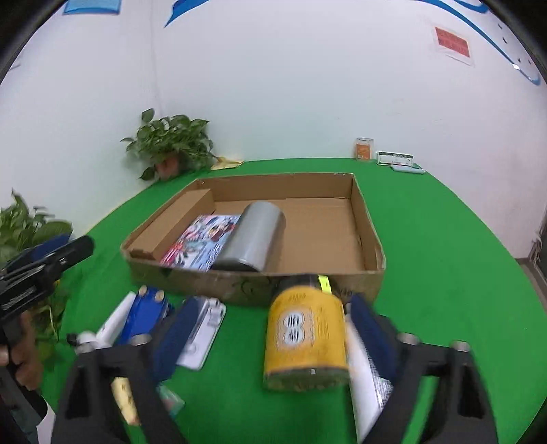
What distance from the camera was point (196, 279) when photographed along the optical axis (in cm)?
27.8

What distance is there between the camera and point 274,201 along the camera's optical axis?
0.553 meters

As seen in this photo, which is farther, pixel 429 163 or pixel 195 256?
pixel 429 163

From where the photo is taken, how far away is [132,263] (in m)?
0.301

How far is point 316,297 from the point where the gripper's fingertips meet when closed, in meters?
0.078

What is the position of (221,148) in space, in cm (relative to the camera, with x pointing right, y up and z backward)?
(-28.6, 47.8, -104.4)

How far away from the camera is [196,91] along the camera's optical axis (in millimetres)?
872

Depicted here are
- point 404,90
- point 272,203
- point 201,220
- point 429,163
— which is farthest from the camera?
point 429,163

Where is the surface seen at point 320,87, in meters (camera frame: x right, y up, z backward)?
(0.213, 0.691, -0.775)

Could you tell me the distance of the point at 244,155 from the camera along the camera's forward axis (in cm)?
104.2

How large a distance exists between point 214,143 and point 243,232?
933mm

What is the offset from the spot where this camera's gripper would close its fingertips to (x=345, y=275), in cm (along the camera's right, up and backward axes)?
(7.9, -0.6, -9.7)

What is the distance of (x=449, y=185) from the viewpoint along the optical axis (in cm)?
85.9

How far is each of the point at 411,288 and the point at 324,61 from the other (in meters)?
0.978

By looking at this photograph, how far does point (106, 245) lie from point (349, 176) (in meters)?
0.737

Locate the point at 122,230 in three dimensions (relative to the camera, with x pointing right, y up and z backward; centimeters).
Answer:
(-51.0, 2.4, -57.8)

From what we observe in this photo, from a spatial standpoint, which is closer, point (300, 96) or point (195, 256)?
point (195, 256)

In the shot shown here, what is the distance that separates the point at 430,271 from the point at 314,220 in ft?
0.856

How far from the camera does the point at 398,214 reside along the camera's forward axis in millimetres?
462

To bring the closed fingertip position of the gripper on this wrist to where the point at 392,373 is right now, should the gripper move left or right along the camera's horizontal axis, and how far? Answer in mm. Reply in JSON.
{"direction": "right", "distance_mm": 43}

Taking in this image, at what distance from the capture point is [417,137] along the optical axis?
78.3 centimetres

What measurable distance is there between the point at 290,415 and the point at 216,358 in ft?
0.384

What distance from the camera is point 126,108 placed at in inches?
28.68

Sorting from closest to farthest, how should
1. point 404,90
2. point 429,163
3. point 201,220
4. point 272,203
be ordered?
1. point 201,220
2. point 272,203
3. point 404,90
4. point 429,163

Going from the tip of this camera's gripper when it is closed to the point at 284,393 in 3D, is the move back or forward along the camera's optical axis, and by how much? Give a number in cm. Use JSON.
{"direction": "forward", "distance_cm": 5.8}

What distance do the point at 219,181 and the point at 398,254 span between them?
0.487 meters
